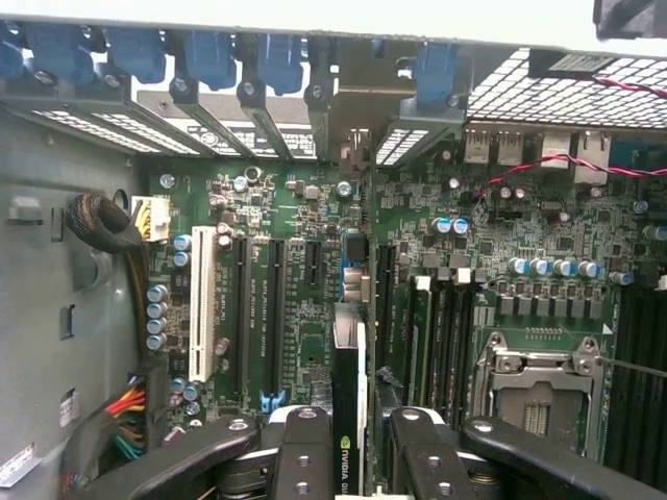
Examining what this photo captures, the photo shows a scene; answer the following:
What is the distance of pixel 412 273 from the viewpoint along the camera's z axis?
23.6 cm

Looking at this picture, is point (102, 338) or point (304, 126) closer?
point (304, 126)

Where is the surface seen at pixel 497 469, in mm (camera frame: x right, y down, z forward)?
(37, 48, 91)

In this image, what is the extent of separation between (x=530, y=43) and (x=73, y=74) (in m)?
0.12

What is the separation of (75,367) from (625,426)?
30.2 cm

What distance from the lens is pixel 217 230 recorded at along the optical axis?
226 mm

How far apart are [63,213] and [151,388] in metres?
0.10

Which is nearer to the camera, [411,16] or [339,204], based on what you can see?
[411,16]

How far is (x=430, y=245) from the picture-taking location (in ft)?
0.77

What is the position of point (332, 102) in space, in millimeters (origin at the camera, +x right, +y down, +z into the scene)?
(0, -45, 122)

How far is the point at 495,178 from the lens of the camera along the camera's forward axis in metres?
0.23

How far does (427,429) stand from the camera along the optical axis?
9.7cm

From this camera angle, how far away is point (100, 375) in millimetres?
203

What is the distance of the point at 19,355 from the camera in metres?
0.15

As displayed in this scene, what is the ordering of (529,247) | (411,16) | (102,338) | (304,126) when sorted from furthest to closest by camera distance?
(529,247) > (102,338) > (304,126) > (411,16)

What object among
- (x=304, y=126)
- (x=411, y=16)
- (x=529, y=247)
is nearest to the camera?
(x=411, y=16)

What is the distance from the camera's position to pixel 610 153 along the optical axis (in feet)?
0.73

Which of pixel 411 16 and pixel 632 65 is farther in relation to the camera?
pixel 632 65

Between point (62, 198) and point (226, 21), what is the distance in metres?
0.13

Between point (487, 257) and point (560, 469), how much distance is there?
0.17m

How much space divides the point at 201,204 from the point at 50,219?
3.18 inches

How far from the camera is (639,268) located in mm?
235

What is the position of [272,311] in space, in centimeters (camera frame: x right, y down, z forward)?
(-3.5, 3.3, 23.6)
